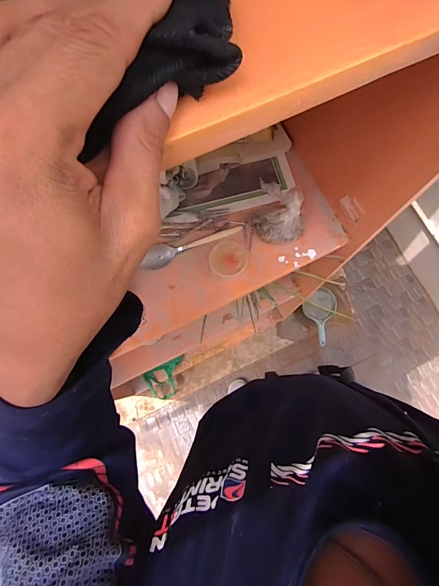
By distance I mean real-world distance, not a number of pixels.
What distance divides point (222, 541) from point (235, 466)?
6.5 centimetres

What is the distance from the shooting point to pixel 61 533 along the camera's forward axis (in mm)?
253

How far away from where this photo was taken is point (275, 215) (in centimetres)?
54.7

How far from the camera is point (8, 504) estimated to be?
0.269 m

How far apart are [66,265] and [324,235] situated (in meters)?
0.532

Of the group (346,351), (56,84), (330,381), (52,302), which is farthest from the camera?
(346,351)

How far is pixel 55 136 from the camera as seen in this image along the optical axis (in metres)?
0.096

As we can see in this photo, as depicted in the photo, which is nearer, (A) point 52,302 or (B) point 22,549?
(A) point 52,302

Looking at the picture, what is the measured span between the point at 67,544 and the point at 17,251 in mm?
240

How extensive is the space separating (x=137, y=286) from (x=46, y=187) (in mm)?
463

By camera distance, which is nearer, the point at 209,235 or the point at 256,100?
the point at 256,100

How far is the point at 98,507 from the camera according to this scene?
265 millimetres

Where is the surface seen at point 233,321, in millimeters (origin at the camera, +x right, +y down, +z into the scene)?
(41, 79, 991)

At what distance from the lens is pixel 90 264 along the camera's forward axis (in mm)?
118

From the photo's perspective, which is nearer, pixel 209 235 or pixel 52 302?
pixel 52 302

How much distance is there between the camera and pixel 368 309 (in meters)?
1.481

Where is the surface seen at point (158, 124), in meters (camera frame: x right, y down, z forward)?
(-0.024, -0.067, 0.132)

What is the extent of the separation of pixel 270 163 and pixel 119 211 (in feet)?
1.796

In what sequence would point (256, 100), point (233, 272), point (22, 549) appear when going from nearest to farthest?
point (256, 100), point (22, 549), point (233, 272)

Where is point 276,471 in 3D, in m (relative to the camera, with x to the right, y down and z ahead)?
(0.045, 0.140, 0.273)

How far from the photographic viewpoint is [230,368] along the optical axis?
142.4 centimetres

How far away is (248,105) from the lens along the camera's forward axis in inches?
5.94

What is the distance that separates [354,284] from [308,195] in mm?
1015
